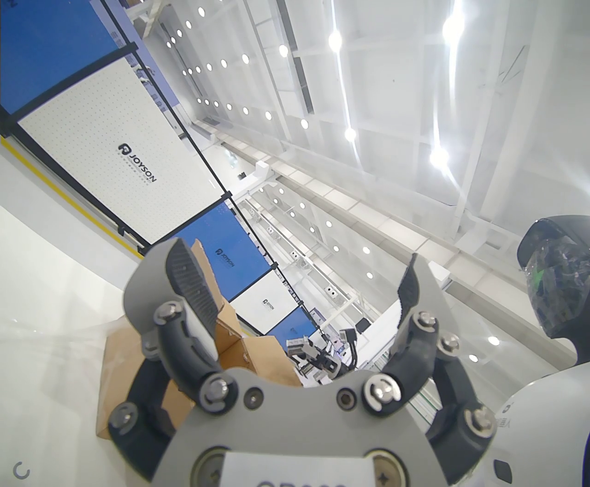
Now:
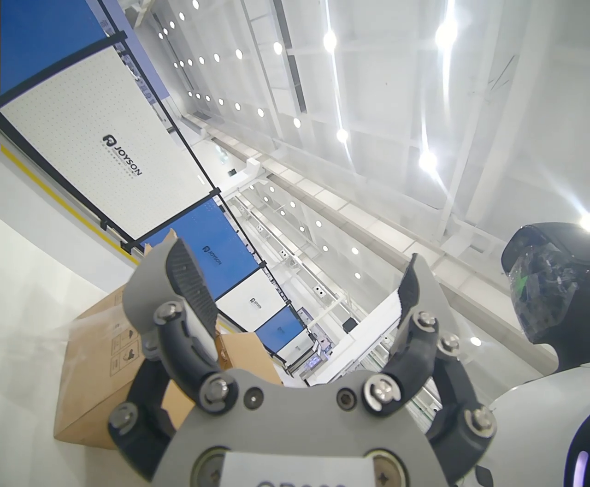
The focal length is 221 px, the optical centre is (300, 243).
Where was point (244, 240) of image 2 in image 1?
[256, 242]
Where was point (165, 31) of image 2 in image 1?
[173, 40]
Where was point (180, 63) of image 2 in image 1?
[189, 71]
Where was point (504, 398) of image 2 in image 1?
[520, 394]
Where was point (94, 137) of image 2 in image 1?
[110, 146]
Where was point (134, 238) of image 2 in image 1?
[150, 242]
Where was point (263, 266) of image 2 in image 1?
[275, 268]
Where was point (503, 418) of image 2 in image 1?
[518, 413]
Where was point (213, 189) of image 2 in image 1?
[224, 193]
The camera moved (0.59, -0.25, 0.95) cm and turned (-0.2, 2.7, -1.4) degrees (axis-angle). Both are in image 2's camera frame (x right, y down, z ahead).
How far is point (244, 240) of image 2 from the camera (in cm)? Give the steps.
Match in image 1: (256, 242)
Lens distortion: small
Without the rotation = (256, 242) rotated by (0.2, -2.7, 1.4) degrees = (245, 240)
Disparity in x = 245 − 244 = 1 px, too small to triangulate
Estimated depth ≈ 324.9 cm
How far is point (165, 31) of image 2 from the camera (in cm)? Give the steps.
Match in image 1: (173, 40)
Lens distortion: too large to triangulate
Estimated depth ≈ 859.7 cm
